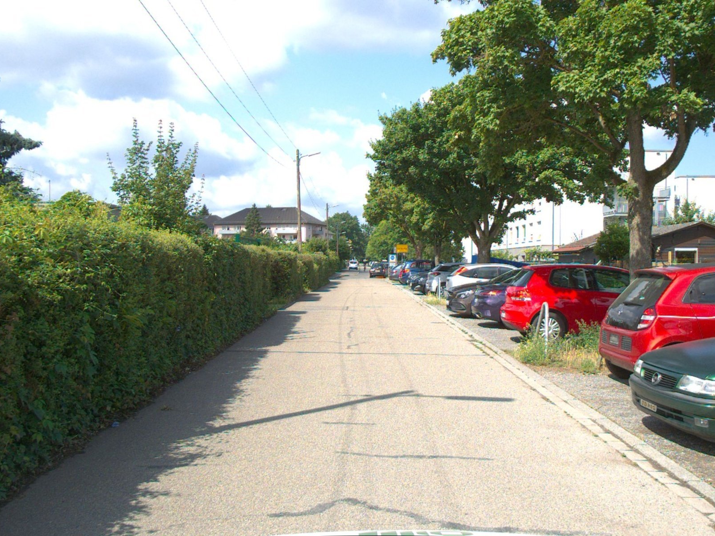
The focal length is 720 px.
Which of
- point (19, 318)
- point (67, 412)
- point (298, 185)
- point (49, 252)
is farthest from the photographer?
point (298, 185)

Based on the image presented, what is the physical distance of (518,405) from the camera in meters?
7.90

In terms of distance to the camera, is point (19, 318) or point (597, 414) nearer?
point (19, 318)

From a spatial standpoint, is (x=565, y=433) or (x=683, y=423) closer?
(x=683, y=423)

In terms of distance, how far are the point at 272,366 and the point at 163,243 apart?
247 cm

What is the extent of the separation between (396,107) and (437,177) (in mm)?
5739

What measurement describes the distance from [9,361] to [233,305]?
8.92m

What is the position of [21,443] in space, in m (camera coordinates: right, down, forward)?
(-2.34, 1.17, 5.10)

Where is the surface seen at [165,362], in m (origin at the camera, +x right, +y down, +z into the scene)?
(-2.41, 1.12, 9.12)

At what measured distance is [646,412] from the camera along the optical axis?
286 inches

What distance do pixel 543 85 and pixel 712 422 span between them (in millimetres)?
6387

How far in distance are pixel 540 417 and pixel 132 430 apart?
3.92m

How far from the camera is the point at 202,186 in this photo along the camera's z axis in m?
14.5

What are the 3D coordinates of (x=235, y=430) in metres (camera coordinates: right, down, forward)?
(-1.09, 1.39, 6.52)

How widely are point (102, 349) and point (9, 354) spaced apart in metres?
2.17

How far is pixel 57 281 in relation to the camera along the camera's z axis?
5360 mm

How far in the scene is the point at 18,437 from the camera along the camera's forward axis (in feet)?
16.3

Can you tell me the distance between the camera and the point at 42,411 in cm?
522

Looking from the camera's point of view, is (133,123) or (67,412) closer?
(67,412)

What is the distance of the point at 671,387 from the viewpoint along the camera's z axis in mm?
6154

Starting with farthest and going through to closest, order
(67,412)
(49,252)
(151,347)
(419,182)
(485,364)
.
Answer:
1. (419,182)
2. (485,364)
3. (151,347)
4. (67,412)
5. (49,252)

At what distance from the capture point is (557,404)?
7.89 metres

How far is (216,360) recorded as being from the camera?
36.0 feet
